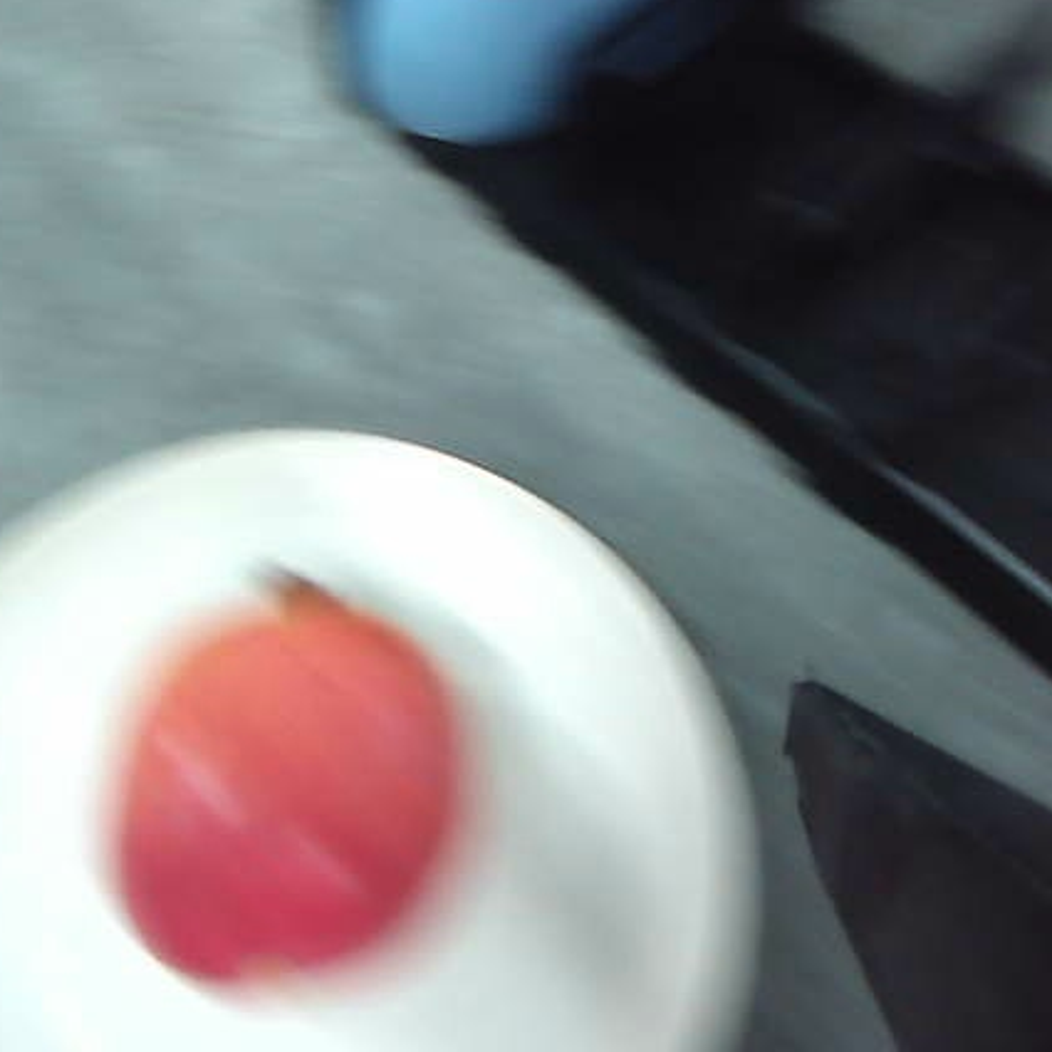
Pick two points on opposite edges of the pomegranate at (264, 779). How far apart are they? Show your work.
Real size ~ 6.8 cm
Endpoints: (122, 779), (461, 779)
Size in the image = 461 - 122 = 339 px
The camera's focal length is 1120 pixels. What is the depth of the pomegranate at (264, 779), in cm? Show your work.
Distance = focal length * real size / size in the image = 1120 * 6.8 / 339 = 22.5 cm
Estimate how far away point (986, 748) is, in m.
0.258
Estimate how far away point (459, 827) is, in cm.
23.0
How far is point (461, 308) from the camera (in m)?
0.332
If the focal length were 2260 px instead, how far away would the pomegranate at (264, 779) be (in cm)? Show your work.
Distance = focal length * real size / size in the image = 2260 * 6.8 / 339 = 45.3 cm
